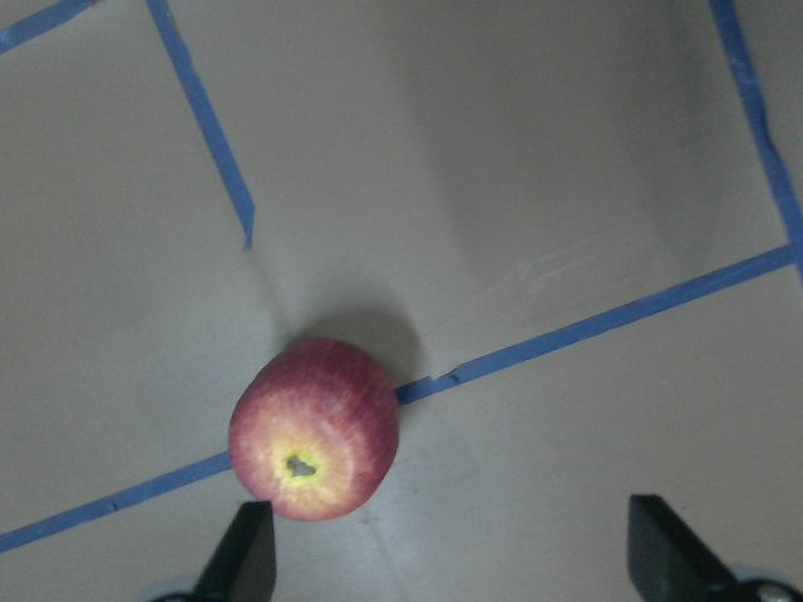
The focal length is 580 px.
Question: What's the forward offset of the red apple from the fingertips along the tool axis?
A. 3.1 inches
B. 7.1 inches
C. 10.7 inches
D. 4.7 inches
Answer: A. 3.1 inches

Question: How far to the side of the end effector does the red apple lie?
A. left: 1.9 inches
B. right: 1.9 inches
Answer: A. left: 1.9 inches

